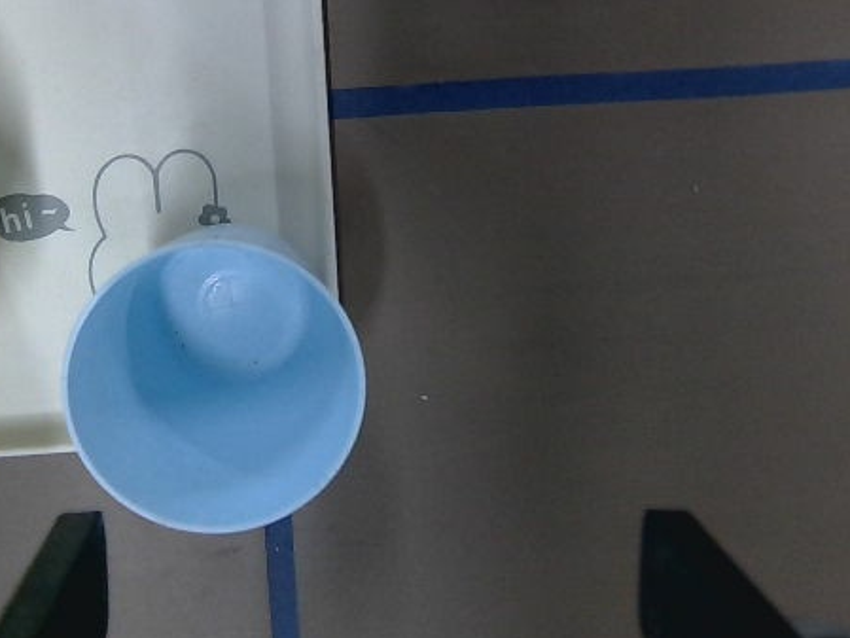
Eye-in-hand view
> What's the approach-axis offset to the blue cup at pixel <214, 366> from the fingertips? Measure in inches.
5.7 inches along the approach axis.
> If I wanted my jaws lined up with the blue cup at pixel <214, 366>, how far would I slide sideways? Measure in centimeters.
Roughly 4.8 centimeters to the left.
